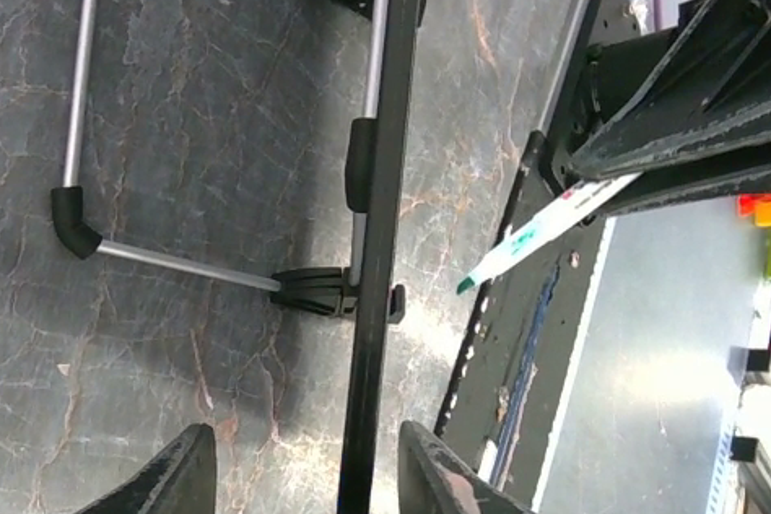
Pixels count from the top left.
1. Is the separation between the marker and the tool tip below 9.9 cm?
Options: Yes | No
No
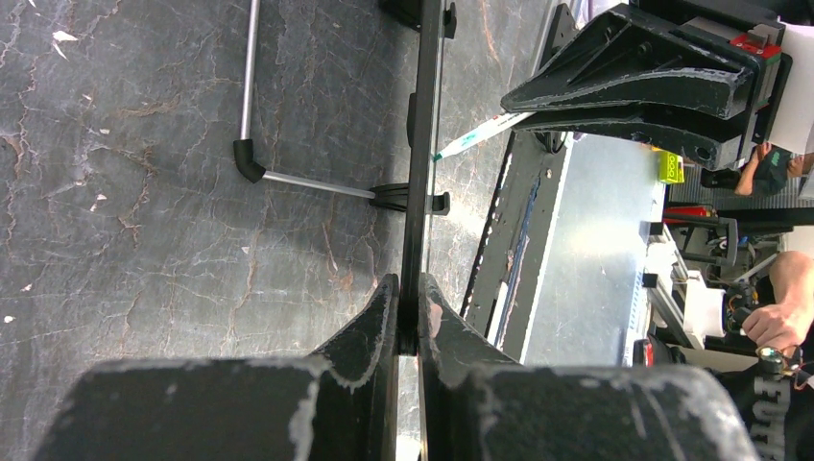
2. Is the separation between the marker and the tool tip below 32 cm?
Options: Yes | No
Yes
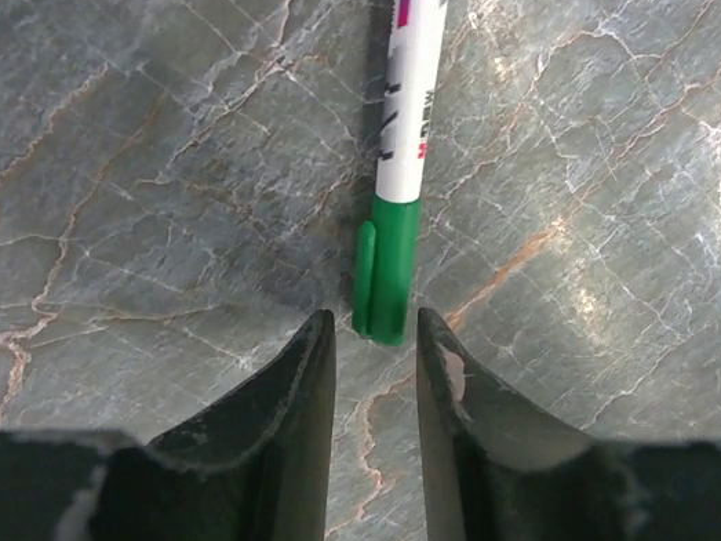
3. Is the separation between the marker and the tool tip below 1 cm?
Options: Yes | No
No
